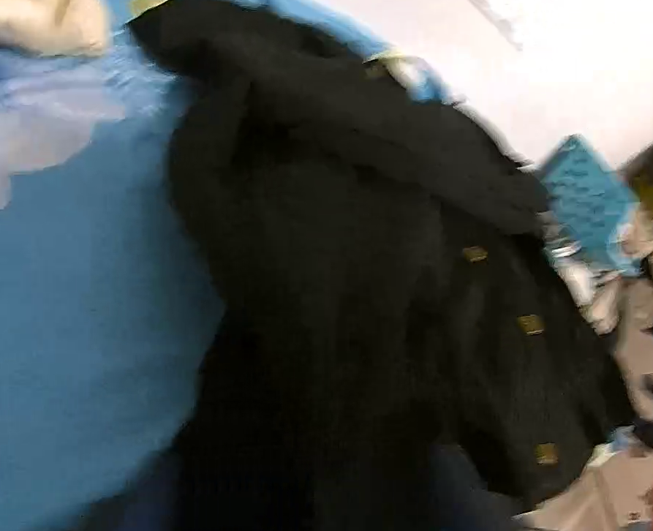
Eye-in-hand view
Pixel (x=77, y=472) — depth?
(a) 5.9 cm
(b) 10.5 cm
(b)
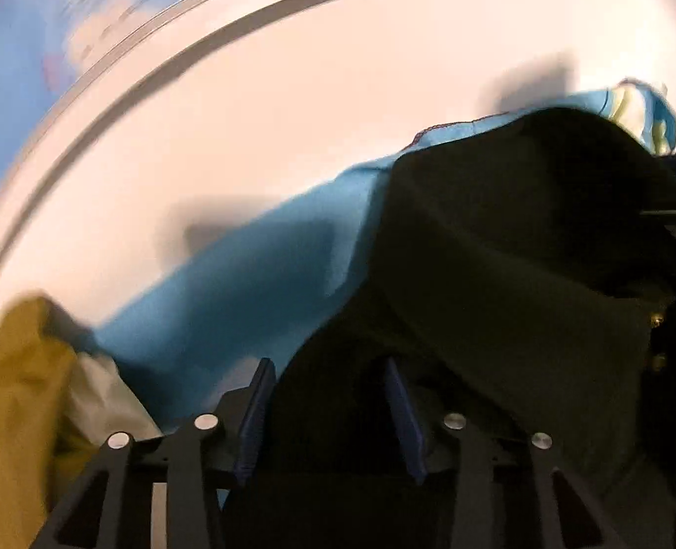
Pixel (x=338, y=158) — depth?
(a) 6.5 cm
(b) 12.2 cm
(b)
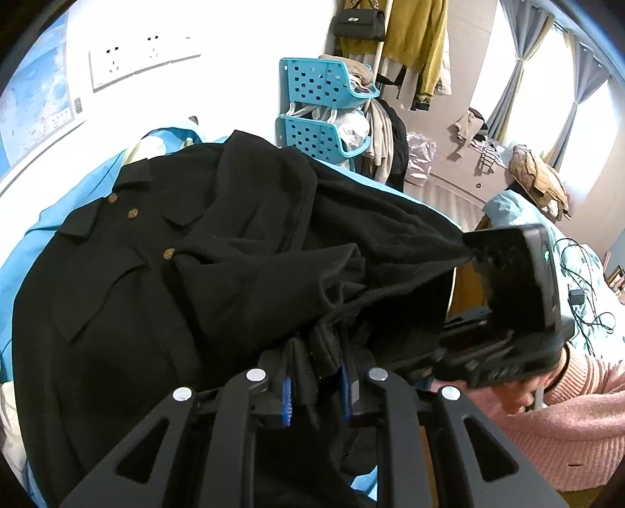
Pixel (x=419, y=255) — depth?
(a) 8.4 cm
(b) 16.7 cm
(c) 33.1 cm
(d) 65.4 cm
(b)
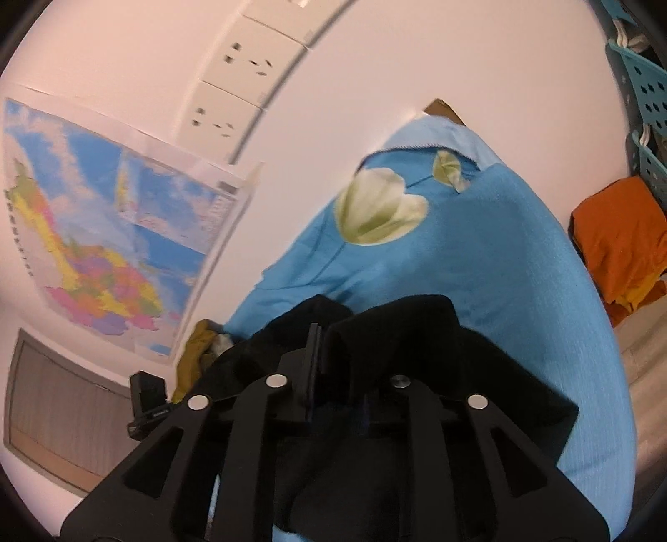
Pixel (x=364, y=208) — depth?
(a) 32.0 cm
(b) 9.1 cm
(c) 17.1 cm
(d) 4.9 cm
(a)
